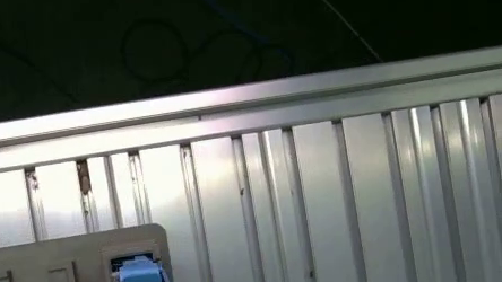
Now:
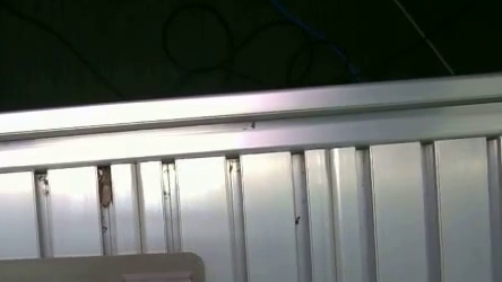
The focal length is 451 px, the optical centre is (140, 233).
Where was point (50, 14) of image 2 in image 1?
[13, 37]
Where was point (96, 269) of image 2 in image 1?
[81, 245]
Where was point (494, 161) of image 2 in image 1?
[389, 132]
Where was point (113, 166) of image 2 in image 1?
[89, 160]
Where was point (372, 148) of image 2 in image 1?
[294, 128]
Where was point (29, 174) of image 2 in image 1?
[20, 172]
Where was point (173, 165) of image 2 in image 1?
[137, 155]
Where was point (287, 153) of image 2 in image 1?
[228, 138]
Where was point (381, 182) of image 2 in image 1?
[304, 155]
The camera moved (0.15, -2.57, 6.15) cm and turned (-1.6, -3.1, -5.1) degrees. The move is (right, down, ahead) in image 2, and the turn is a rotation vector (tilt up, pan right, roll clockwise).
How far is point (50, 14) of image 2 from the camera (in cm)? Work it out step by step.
Match in image 1: (13, 37)
Lens distortion: small
With the camera's turn undone = (13, 37) rotated by (1.6, 3.1, 5.1) degrees = (56, 15)
Shift in x = 56 − 50 = 6 px, too small to triangulate
Estimated depth ≈ 110.7 cm
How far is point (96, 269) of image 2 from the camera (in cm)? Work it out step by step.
Match in image 1: (81, 245)
Lens distortion: small
With the camera's turn undone = (81, 245) rotated by (1.6, 3.1, 5.1) degrees = (105, 228)
Shift in y = 228 − 269 = -41 px
Pixels from centre = 228 − 233 = -5 px
Depth = (focal length × move down − pixels from centre × move ahead) / shift = (451 × (-2.57) − (-5) × 6.15) / (-41) = (-1159.07 − (-30.75)) / (-41) = -1128.32 / (-41) = 27.5 cm
